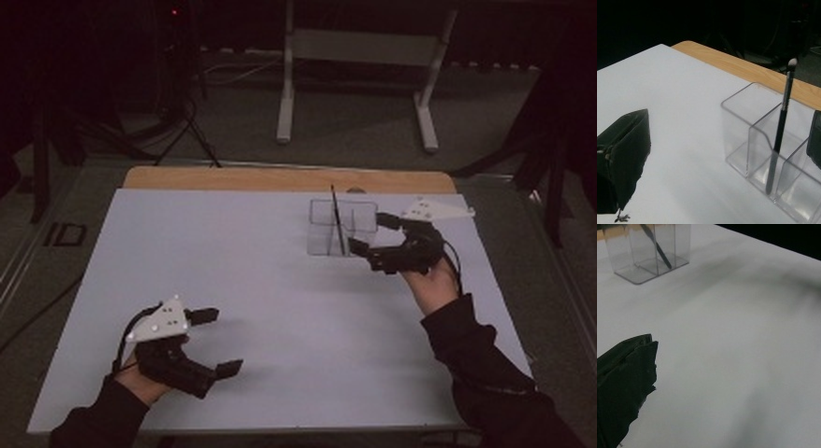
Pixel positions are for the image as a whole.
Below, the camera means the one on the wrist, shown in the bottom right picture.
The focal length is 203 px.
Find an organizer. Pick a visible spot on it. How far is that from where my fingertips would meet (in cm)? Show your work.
Where the fingertips would meet: at (751, 349), depth ≈ 11.4 cm
Organizer: at (648, 249), depth ≈ 30.2 cm
Ahead = object depth - fingertip depth = 30.2 - 11.4 = 18.8 cm
Right of the fingertips ≈ -13.8 cm
Down from the fingertips ≈ -13.7 cm
Distance = √(ahead² + right² + down²) = √(18.8² + (-13.8)² + (-13.7)²) = 27.0 cm
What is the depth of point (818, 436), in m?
0.189
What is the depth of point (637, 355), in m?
0.076
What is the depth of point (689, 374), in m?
0.214
